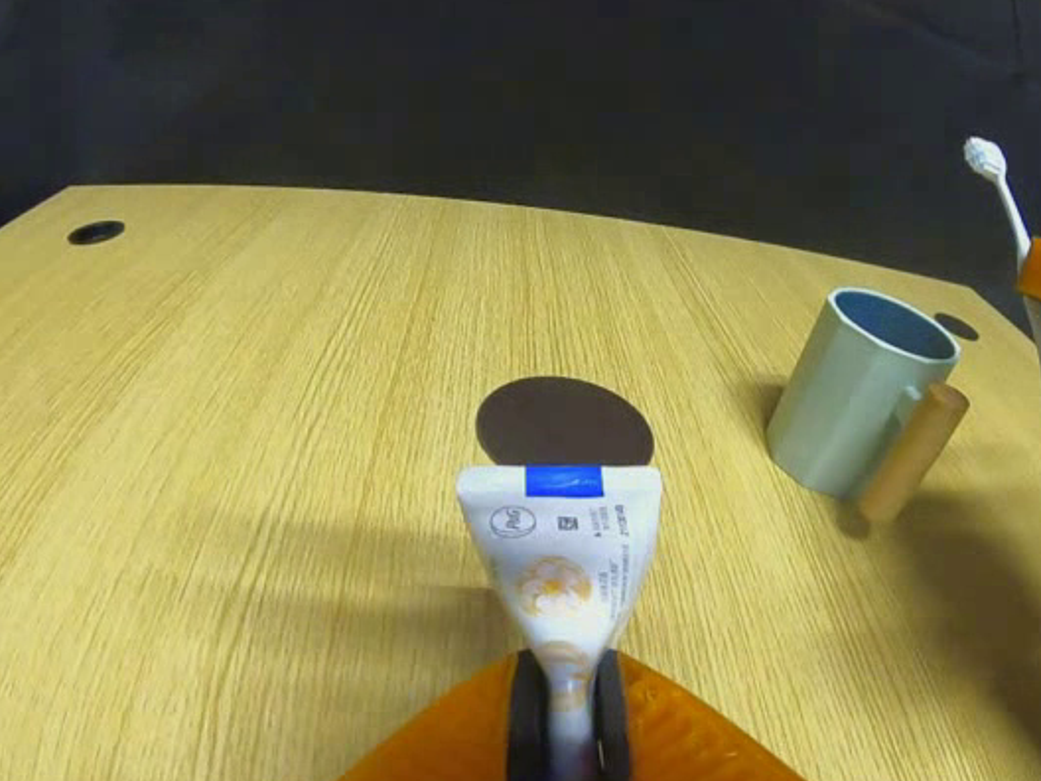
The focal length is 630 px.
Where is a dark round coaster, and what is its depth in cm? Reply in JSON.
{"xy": [564, 423], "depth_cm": 35.6}
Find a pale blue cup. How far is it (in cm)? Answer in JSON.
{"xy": [860, 389], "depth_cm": 29.7}
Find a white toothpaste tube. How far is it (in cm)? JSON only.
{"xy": [558, 559], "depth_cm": 13.3}
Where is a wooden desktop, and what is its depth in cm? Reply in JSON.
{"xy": [133, 499], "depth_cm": 24.9}
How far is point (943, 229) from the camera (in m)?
0.664
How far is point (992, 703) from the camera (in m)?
0.225
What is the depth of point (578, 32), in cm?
51.2
